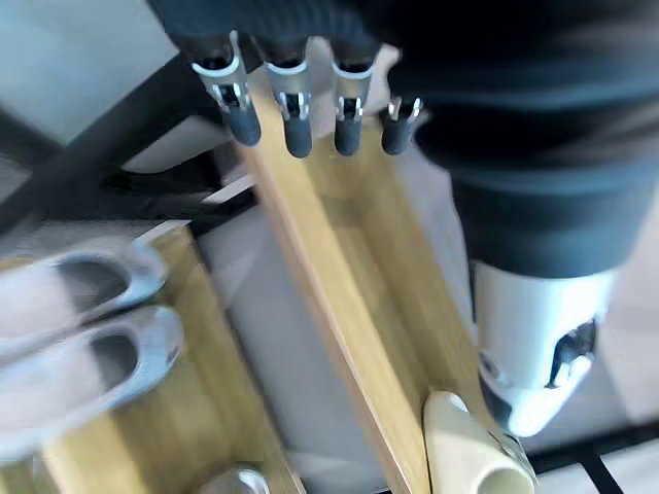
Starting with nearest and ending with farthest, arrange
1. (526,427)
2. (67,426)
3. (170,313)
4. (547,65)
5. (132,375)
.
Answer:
(547,65) → (526,427) → (67,426) → (132,375) → (170,313)

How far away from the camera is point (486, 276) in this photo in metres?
0.119

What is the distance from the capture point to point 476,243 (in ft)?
0.369

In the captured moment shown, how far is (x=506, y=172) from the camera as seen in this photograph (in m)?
0.085

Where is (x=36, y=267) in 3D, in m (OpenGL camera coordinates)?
(-0.336, -0.001, -0.361)

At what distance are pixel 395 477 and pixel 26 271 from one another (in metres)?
0.430

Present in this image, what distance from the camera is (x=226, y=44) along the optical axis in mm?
86

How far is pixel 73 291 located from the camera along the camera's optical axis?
1.256 ft

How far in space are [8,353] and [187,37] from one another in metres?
0.398

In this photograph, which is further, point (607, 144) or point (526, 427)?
point (526, 427)

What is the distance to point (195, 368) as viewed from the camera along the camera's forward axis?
534 mm

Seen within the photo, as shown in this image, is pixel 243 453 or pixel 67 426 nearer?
pixel 67 426

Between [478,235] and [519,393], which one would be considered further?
[519,393]

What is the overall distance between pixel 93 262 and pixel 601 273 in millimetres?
495

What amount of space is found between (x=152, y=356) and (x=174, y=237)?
0.220 meters

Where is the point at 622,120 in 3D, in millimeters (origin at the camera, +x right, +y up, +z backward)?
(61, 31, -68)

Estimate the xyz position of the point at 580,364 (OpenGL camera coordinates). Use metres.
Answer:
(0.095, -0.038, -0.125)

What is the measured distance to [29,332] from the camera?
335mm

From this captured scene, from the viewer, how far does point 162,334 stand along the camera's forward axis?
46.2 centimetres

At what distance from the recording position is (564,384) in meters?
0.132

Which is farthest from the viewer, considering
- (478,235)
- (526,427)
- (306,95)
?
(526,427)

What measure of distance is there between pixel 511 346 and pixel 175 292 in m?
0.538

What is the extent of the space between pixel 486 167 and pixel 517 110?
0.055 feet
